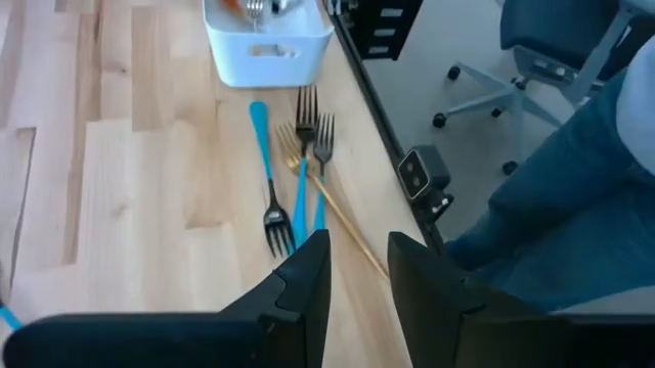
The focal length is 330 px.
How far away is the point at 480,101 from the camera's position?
1.590 metres

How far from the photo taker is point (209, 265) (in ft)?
0.979

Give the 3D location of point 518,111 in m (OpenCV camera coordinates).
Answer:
(0.894, -0.360, 1.564)

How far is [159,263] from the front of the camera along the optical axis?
0.291 metres

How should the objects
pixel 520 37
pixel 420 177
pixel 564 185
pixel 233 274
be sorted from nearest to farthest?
pixel 233 274
pixel 420 177
pixel 564 185
pixel 520 37

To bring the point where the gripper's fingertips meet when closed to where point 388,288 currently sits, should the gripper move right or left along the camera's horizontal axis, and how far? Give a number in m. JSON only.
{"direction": "right", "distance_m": 0.045}

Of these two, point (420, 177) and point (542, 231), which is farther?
point (542, 231)

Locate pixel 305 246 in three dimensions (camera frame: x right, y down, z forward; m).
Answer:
(-0.007, 0.016, 0.092)

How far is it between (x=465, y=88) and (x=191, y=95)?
169.4cm

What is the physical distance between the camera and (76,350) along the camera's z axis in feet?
0.116

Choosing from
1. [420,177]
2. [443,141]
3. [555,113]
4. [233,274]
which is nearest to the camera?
[233,274]

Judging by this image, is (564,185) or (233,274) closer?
(233,274)

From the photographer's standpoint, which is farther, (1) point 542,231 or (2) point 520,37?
(2) point 520,37

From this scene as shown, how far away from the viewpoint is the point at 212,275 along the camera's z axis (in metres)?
0.294

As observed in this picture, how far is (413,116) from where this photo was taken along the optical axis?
5.260 feet

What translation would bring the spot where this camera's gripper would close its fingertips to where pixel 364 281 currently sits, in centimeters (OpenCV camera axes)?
(2.3, 7.1, 20.6)

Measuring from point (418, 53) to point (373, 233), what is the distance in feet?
5.781

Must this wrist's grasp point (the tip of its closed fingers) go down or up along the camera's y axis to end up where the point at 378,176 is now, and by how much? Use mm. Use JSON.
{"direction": "up", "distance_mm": 32}

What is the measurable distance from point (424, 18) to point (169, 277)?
2.198 metres

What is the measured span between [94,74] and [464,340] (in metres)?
0.465

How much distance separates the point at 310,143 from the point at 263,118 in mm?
63

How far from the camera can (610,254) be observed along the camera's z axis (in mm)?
602

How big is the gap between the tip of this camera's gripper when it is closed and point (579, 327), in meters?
0.076

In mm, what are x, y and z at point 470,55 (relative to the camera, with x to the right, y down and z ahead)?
(817, -771, 1921)

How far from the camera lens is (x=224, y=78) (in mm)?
394

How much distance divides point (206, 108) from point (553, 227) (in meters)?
0.807

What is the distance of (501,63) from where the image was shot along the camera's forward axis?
1.937 meters
